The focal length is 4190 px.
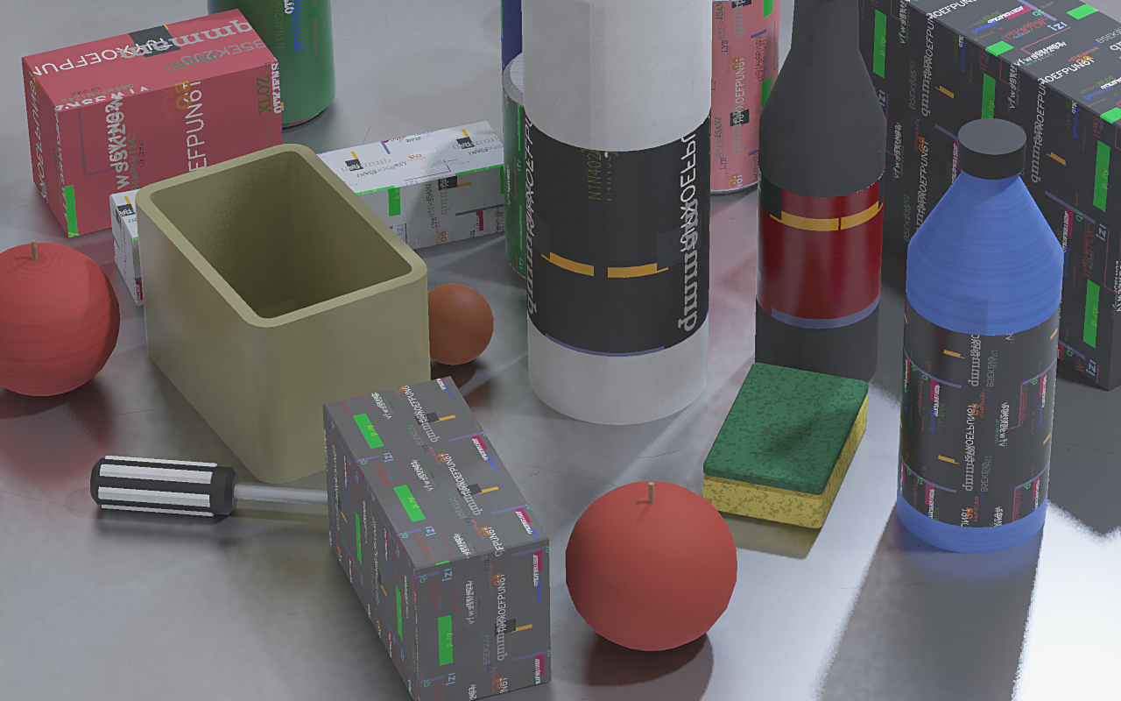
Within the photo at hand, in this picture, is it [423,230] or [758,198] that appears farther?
[423,230]

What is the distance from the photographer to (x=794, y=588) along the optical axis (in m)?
1.909

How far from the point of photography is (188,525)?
76.88 inches

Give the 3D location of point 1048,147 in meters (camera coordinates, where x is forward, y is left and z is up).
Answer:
(2.000, -0.233, 0.097)

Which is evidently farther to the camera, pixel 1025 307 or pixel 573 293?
pixel 573 293

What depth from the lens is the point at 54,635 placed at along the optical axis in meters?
1.886

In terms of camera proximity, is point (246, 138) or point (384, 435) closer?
point (384, 435)

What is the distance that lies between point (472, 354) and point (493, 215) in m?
0.127

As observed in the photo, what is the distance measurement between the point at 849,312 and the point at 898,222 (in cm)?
12.7

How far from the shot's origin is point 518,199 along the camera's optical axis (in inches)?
82.20

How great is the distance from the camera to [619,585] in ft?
6.007

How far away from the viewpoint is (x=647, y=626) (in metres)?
1.837

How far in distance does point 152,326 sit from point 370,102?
26.3 centimetres

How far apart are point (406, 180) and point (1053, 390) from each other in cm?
38.5

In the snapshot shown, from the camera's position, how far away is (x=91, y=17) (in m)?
2.338

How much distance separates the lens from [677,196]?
6.403 ft

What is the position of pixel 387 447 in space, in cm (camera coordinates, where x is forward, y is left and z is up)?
(186.5, 7.7, -4.3)

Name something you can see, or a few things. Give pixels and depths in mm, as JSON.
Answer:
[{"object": "screwdriver", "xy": [181, 487], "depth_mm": 1946}, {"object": "box", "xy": [146, 111], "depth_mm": 2132}]
